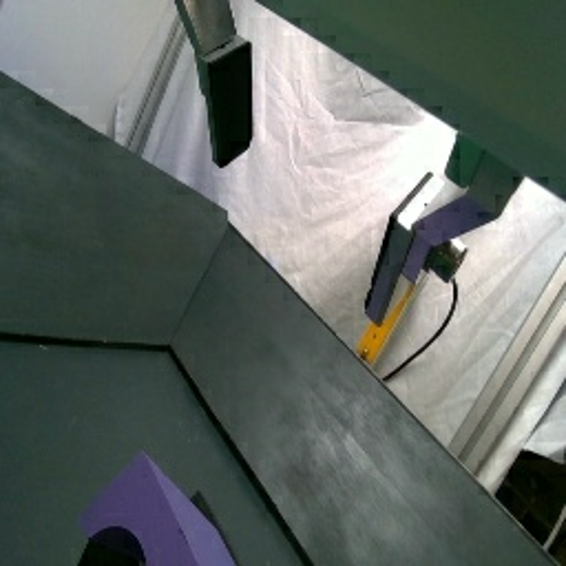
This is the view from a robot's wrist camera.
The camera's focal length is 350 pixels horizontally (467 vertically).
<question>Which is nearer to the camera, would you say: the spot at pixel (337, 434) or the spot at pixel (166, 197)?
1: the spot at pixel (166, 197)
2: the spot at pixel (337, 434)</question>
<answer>2</answer>
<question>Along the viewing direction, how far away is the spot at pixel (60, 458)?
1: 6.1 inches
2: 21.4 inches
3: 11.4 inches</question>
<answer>3</answer>
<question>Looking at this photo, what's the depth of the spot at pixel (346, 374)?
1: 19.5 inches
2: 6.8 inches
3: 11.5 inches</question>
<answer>1</answer>
